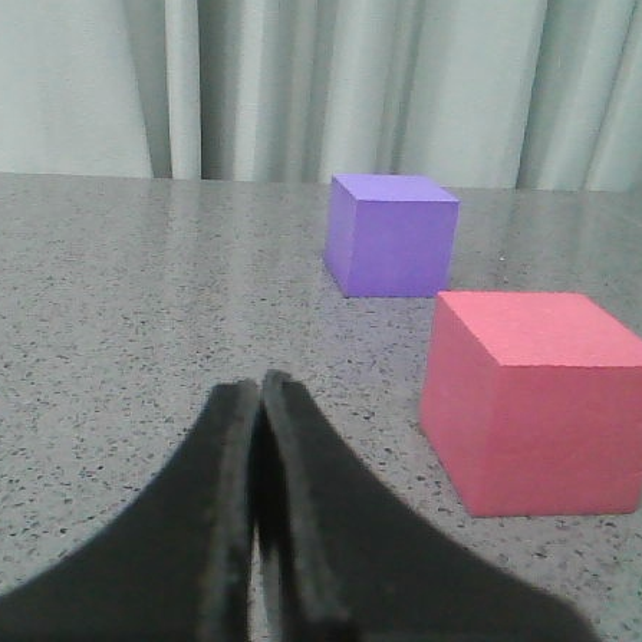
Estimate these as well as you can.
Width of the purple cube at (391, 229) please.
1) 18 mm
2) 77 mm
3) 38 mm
2
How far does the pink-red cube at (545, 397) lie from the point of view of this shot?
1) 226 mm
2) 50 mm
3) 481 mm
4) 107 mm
1
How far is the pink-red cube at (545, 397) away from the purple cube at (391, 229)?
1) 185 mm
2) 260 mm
1
